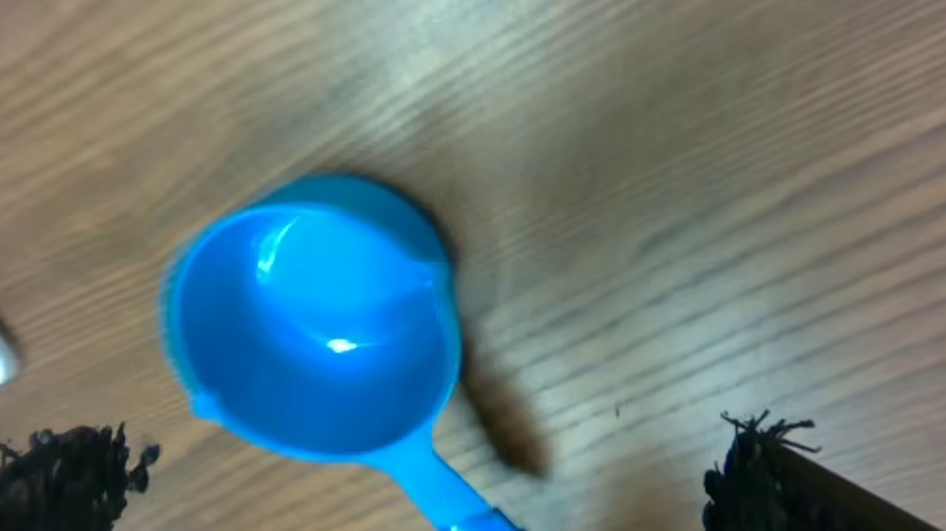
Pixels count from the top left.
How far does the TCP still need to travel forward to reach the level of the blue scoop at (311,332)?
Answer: approximately 12.3 centimeters
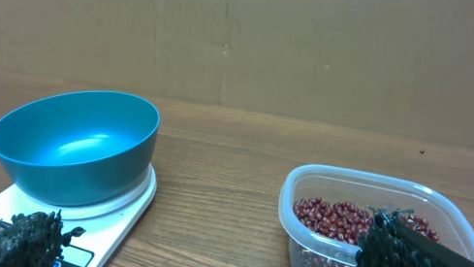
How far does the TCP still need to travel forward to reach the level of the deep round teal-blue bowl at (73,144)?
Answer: approximately 27.6 centimeters
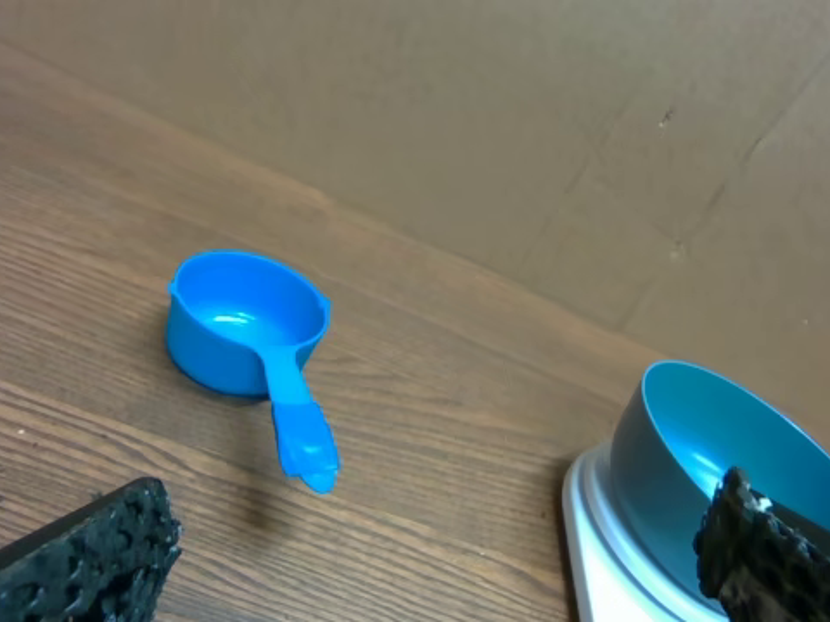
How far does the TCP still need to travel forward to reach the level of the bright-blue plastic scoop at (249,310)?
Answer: approximately 25.4 centimeters
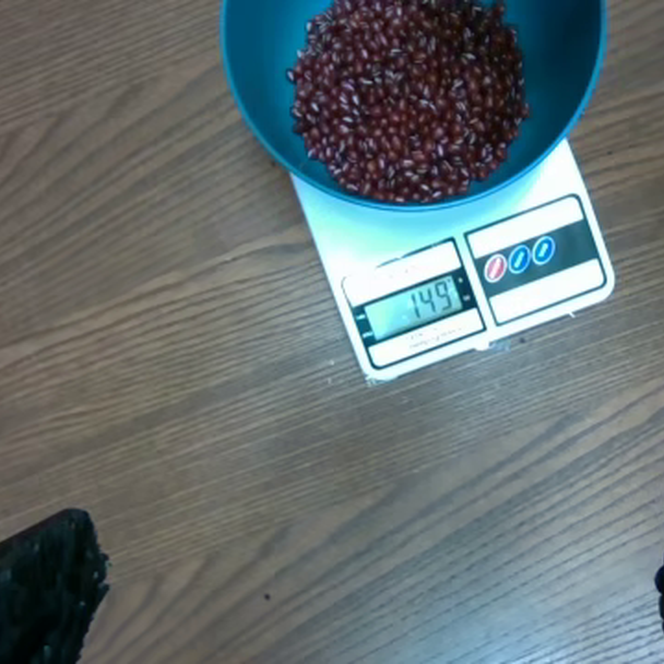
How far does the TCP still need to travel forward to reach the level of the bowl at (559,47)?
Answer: approximately 25.5 centimeters
